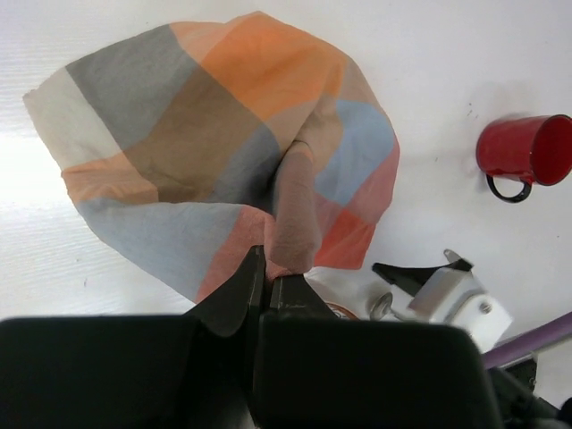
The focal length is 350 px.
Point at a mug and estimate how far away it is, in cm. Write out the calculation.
Pixel: (527, 151)
Edges: (522, 118), (528, 195)
Apparent span = √((528 − 522)² + (195 − 118)²) = 77 px
Actual span ≈ 9.9 cm
Distance from the camera = focal length × actual span ÷ apparent span = 350 × 9.9 ÷ 77 = 45.0 cm
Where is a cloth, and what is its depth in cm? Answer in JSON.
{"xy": [206, 140], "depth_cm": 30.1}
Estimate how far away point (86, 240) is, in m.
0.36
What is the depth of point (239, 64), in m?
0.31
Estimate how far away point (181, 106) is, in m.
0.31
